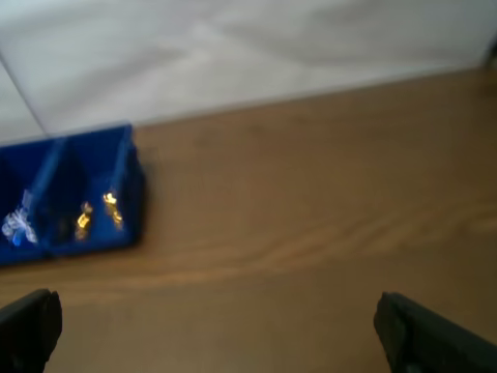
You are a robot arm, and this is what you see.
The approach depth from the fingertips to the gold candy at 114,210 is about 24.3cm.
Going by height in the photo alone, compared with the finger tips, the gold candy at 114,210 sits higher.
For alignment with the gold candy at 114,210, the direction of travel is left.
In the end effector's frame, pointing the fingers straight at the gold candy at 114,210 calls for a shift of 12.3cm to the left and 12.4cm down.
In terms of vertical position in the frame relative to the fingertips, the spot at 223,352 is further down.
